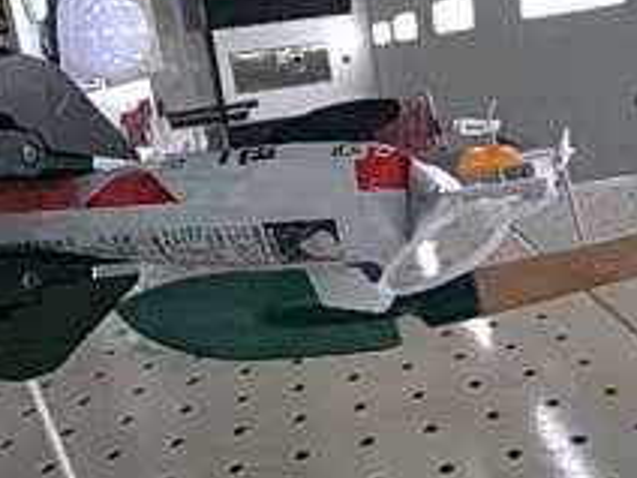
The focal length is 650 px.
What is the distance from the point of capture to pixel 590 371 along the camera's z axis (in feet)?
1.019

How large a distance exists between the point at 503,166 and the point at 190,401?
0.225 meters

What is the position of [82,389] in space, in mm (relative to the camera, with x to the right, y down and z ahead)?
(-131, 84, 390)

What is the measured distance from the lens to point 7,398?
1.297 feet

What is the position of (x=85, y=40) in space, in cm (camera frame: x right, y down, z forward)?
(-53.4, -46.3, 157.4)

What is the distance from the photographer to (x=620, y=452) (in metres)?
0.253

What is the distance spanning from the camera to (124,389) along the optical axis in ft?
1.249

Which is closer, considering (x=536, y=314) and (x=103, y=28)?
(x=536, y=314)

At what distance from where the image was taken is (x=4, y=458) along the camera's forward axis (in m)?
0.336

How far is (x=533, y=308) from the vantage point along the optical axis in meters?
0.388

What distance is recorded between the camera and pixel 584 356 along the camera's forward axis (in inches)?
12.81

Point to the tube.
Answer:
(250, 208)

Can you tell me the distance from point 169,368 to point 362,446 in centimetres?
14.9

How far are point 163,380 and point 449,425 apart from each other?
0.559ft

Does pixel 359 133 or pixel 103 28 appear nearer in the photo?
pixel 359 133

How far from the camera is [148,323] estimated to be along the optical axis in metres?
0.222

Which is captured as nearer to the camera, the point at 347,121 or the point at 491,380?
the point at 491,380

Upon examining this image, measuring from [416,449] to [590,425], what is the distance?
76 millimetres
